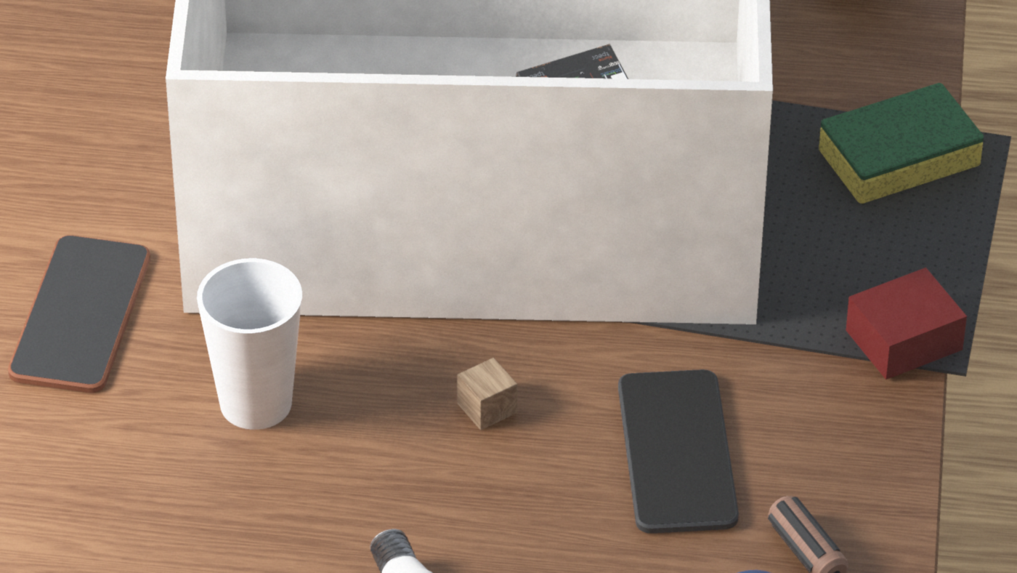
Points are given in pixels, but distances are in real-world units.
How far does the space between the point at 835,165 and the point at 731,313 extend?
17.3 centimetres

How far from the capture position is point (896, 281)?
107.46 inches

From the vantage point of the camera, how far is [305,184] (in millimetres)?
2661

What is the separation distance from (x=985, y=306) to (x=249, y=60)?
4.415 ft

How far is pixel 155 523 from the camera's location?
8.588 feet

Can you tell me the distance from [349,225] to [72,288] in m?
0.215

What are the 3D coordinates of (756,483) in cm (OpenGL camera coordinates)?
(16.7, -13.3, -264.5)

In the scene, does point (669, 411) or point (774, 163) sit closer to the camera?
point (669, 411)

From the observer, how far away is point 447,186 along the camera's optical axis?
2.659 m

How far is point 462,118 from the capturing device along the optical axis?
2.614 m

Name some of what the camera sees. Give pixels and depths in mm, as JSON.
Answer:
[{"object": "cube", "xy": [487, 393], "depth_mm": 2662}, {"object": "phone", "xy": [677, 451], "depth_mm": 2654}]

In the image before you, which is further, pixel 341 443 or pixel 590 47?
pixel 590 47

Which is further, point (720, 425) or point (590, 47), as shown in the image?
point (590, 47)

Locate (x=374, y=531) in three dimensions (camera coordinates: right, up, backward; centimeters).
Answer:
(-8.9, -16.3, -261.3)

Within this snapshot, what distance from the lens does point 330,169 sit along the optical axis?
8.697 ft

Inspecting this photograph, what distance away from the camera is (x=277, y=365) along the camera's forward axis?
2632 millimetres

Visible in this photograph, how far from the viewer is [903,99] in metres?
2.867

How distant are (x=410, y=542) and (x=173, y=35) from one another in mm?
372
